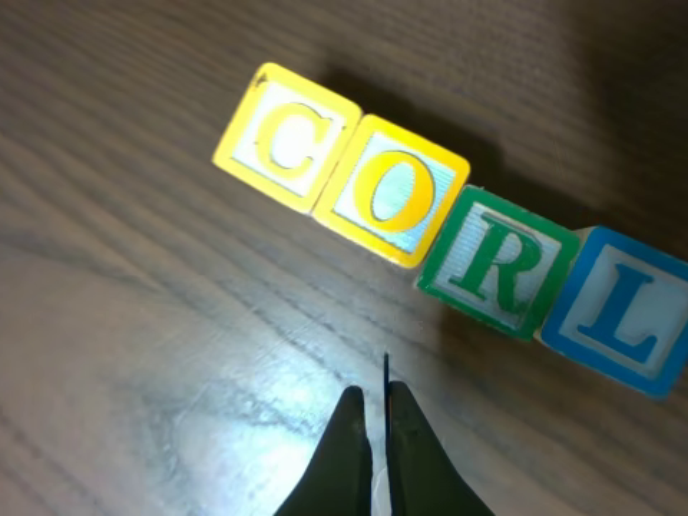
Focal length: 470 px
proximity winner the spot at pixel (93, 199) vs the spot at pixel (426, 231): The spot at pixel (426, 231).
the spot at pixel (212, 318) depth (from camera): 151 millimeters.
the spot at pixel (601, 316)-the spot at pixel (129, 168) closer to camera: The spot at pixel (601, 316).
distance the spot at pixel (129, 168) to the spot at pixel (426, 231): 105 millimeters.
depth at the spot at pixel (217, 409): 151 millimeters.
